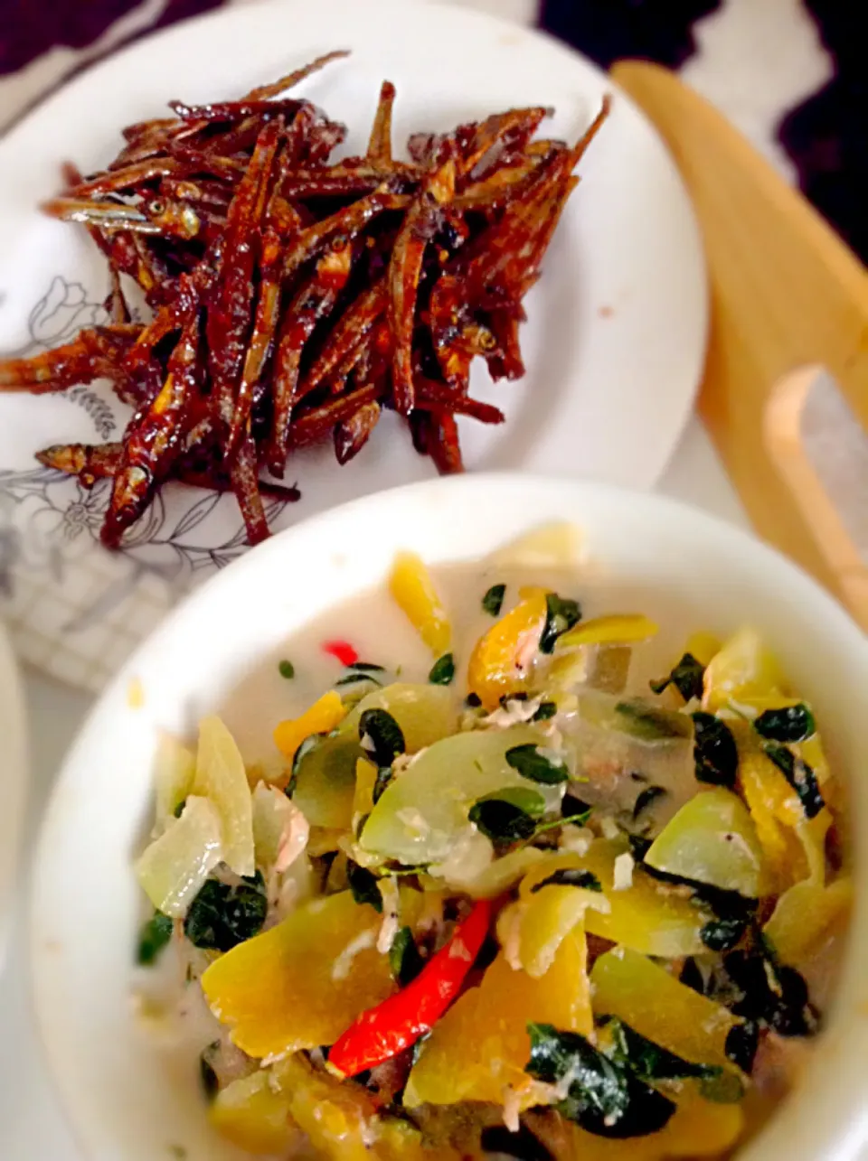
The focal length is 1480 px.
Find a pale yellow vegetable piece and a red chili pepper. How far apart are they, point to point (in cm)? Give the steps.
Pale yellow vegetable piece: pixel (300, 978), depth ~ 32.0 cm
Red chili pepper: pixel (412, 1001), depth ~ 31.3 cm
Offset across the image ~ 2.5 cm
Depth offset = 32.0 - 31.3 = 0.7 cm
Distance = sqrt(offset across the image**2 + depth offset**2) = sqrt(2.5**2 + 0.7**2) = 2.6 cm
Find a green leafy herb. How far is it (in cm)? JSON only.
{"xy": [595, 1086], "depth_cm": 30.5}
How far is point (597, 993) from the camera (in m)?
0.314
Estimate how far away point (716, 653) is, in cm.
34.8
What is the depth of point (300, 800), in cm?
33.8
